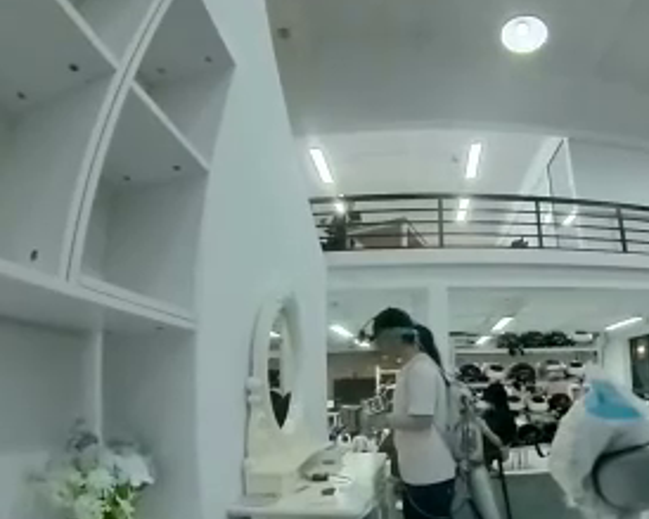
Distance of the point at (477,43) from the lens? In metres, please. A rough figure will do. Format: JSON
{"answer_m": 4.20}
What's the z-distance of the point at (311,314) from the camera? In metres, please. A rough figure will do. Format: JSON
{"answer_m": 2.28}
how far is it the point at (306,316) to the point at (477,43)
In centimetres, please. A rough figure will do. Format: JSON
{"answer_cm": 423}
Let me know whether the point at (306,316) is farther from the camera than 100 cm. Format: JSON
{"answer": true}
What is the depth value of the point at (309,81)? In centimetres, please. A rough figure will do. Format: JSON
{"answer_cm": 506}
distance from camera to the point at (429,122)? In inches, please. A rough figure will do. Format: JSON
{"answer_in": 197}
